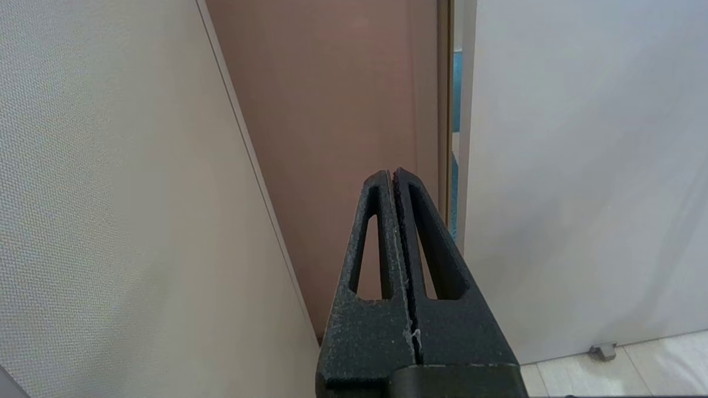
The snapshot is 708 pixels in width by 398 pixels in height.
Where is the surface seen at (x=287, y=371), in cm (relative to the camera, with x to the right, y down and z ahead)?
(-9.6, 25.1, 55.3)

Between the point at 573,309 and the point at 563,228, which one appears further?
the point at 573,309

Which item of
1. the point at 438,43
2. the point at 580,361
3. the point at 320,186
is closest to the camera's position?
the point at 438,43

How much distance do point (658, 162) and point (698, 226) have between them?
0.599 feet

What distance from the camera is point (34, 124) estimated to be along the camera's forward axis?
18.7 centimetres

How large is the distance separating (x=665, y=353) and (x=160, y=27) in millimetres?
1034

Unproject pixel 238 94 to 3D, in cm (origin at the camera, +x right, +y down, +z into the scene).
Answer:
(-17.4, -15.8, 57.7)

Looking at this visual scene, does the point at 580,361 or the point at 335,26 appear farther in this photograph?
the point at 580,361

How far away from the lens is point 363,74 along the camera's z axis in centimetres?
56.6

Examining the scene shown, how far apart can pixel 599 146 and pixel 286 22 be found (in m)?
0.453

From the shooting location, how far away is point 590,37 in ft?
1.378

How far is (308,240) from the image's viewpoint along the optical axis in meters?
0.753

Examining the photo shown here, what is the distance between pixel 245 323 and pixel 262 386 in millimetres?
88

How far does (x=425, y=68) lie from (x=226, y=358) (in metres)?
0.451

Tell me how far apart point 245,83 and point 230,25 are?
80 millimetres

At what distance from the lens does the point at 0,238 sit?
0.164 m

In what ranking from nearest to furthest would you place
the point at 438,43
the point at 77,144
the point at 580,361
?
the point at 77,144, the point at 438,43, the point at 580,361

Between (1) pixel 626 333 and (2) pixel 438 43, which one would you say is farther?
(1) pixel 626 333

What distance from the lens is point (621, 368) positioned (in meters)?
0.769

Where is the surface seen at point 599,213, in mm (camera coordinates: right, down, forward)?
(374, 23, 576)

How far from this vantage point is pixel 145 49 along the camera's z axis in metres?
0.291

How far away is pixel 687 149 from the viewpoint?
0.516 meters

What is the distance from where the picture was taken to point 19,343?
167mm
